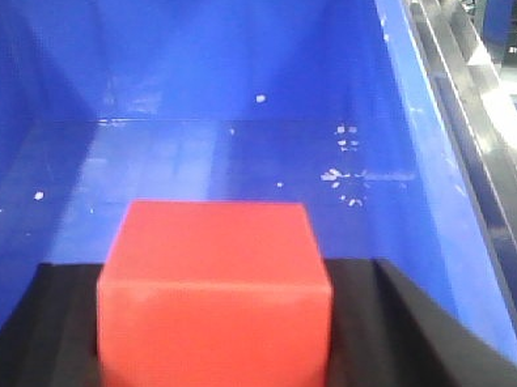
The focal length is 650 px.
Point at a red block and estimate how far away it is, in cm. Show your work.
Location: (211, 323)
Edge pixels: (97, 332), (330, 332)
Size in pixels = 330 - 97 = 233 px
Real size ≈ 3.4 cm
Depth = focal length × real size / size in pixels = 650 × 3.4 / 233 = 9.5 cm
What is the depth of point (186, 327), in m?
0.094
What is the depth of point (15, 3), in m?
0.577
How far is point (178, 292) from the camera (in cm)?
9.3
